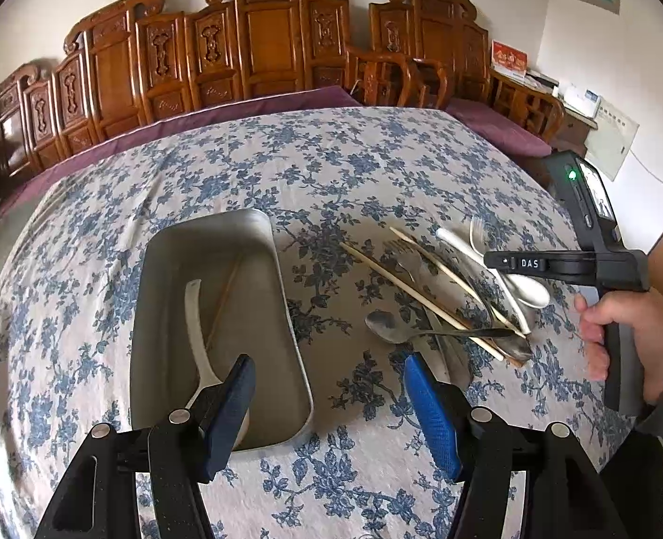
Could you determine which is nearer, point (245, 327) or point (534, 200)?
point (245, 327)

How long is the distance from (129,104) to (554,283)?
1500 mm

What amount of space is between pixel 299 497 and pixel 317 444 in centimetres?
4.4

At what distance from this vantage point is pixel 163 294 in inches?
9.64

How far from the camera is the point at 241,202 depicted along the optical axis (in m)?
0.36

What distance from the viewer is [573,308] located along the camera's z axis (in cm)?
26.4

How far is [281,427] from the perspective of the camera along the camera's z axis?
18.9 centimetres

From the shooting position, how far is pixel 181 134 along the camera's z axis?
536 mm

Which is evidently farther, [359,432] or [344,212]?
[344,212]

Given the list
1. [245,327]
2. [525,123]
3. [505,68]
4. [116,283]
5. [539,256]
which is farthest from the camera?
[505,68]

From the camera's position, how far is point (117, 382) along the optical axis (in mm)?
197

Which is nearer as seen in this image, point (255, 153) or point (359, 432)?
point (359, 432)

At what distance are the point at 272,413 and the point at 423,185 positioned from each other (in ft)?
1.18

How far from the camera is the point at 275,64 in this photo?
0.99m

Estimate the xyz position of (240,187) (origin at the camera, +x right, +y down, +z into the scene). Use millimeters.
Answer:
(-127, -116, 385)

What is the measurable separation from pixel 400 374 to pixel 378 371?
0.061 feet

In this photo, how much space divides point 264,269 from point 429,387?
224 mm

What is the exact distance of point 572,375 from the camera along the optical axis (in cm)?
20.9

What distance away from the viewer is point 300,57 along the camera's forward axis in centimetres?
99.5

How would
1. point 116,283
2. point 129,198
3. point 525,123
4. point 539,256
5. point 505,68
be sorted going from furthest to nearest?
point 505,68 → point 525,123 → point 129,198 → point 116,283 → point 539,256

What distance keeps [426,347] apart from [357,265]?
109mm

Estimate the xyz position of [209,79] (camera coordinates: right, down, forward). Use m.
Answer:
(-0.507, -0.808, 0.949)

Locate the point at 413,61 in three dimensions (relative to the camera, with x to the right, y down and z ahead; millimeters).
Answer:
(234, -602, 652)
